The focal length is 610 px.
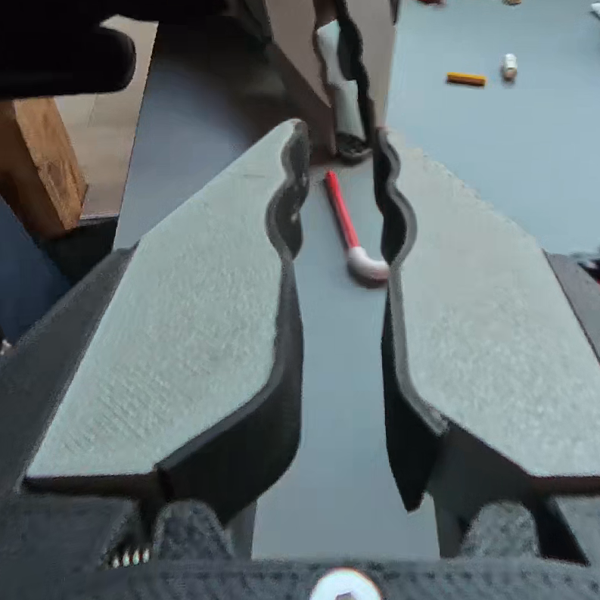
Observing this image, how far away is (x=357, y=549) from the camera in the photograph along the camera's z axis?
0.197 m

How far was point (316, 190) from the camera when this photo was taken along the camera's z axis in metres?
0.293

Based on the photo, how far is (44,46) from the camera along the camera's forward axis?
15.52 inches

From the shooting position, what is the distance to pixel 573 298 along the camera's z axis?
8.5 centimetres

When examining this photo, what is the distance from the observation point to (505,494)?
6.8 cm

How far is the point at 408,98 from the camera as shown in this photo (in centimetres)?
33.4

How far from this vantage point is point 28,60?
39.2 cm

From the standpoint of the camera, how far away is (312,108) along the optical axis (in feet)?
0.955

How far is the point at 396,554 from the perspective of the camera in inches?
7.71
